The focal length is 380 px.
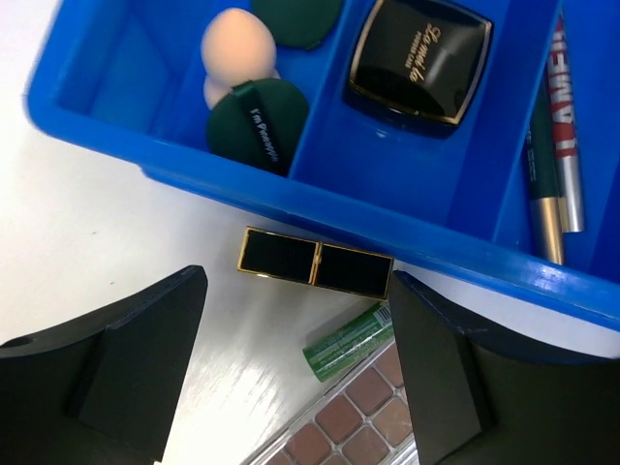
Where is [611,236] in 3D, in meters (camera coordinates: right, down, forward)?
(0.157, 0.000, 0.196)

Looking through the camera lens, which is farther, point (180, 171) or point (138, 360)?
point (180, 171)

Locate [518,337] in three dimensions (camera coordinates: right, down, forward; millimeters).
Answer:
(46, 22, 83)

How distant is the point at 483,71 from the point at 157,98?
0.546ft

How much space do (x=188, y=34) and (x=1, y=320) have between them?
183 millimetres

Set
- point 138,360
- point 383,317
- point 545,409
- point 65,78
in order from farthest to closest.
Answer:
point 383,317 → point 65,78 → point 138,360 → point 545,409

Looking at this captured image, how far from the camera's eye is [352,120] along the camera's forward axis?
8.25 inches

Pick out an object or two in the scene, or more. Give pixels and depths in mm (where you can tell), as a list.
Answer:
- blue tray (387,208)
- peach sponge (232,44): 165 mm
- black-and-gold lipstick tube (315,263): 186 mm
- dark square compact (418,60): 194 mm
- green tube (350,340): 189 mm
- brownish palette (354,426): 195 mm

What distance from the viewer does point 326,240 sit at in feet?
0.665

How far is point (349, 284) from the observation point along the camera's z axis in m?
0.185

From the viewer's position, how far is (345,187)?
0.674 ft

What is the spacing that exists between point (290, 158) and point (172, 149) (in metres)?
0.071

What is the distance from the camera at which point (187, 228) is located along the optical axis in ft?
0.684

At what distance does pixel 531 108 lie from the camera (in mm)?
153

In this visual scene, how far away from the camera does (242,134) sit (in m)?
0.179

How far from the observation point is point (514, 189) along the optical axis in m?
0.205

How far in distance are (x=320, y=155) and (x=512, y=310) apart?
135 millimetres

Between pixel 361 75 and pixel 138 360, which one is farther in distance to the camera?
pixel 361 75
